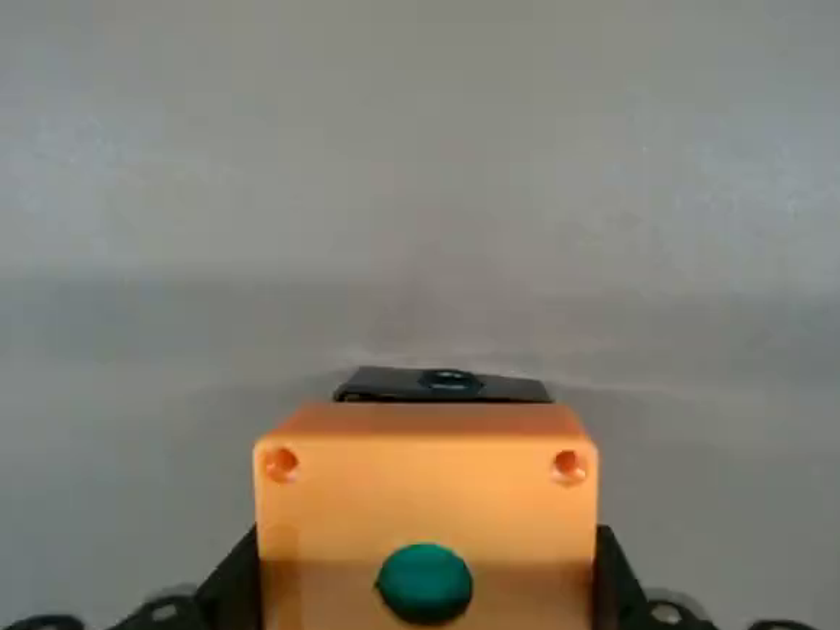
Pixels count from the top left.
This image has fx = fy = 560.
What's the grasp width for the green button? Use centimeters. 2.2 centimetres
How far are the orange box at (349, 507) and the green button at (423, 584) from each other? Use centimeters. 2.4 centimetres
